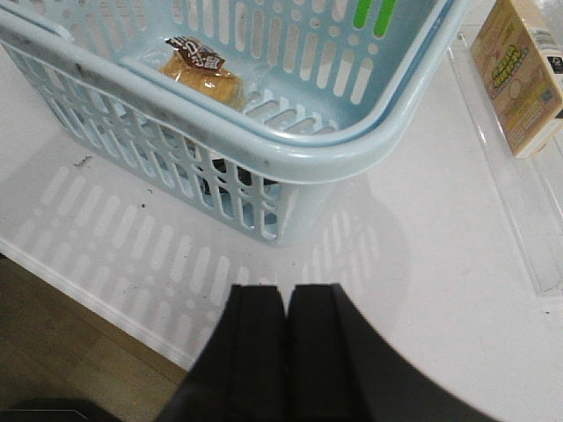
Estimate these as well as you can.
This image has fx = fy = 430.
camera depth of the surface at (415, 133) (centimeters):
45.4
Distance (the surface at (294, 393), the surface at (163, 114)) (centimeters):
17.0
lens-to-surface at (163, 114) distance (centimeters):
21.5
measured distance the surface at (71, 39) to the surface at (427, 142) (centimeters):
34.2
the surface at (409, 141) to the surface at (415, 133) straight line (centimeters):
1.3
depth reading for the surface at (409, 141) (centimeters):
44.9
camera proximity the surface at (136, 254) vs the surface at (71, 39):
surface at (71, 39)
